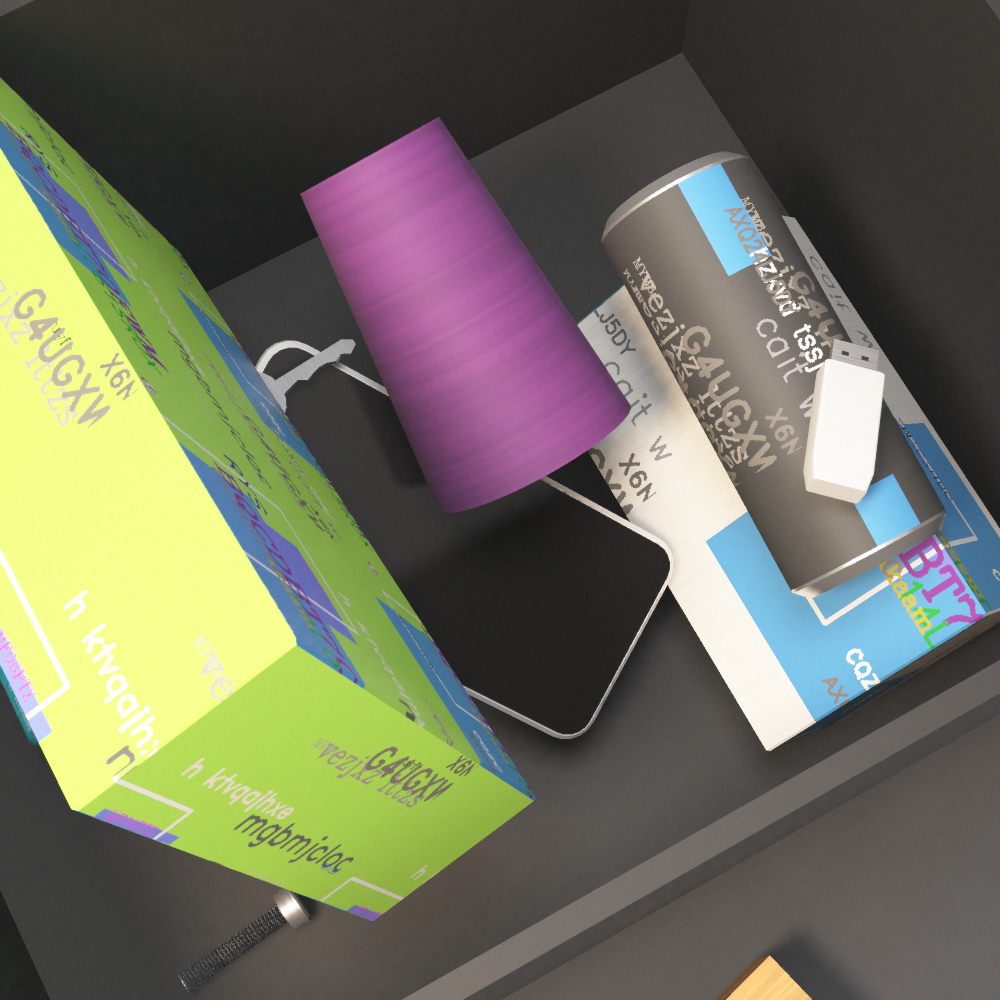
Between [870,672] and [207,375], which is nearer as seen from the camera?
[207,375]

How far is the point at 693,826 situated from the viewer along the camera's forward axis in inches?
25.16

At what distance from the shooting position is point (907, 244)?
0.62 meters

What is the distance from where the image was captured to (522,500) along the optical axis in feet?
1.94

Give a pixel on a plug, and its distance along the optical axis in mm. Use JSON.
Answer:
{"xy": [844, 423], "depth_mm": 510}

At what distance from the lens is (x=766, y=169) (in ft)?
2.31

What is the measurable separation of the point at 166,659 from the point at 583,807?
12.37 inches

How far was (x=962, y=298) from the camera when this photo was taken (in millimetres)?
596

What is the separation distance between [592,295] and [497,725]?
6.88 inches

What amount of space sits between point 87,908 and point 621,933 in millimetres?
192

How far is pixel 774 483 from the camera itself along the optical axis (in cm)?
53.1

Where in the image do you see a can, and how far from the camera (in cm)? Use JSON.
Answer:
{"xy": [760, 365], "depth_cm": 52.7}

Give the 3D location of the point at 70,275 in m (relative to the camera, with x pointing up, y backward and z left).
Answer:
(0.051, -0.399, 0.097)

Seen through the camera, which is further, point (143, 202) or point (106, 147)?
point (143, 202)

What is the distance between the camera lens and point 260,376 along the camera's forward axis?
0.56 m

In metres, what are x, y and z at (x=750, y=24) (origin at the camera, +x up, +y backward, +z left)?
(0.174, -0.648, -0.092)

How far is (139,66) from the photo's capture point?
0.55 m

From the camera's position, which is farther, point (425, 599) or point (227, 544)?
point (425, 599)

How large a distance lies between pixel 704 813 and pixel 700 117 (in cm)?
28.1
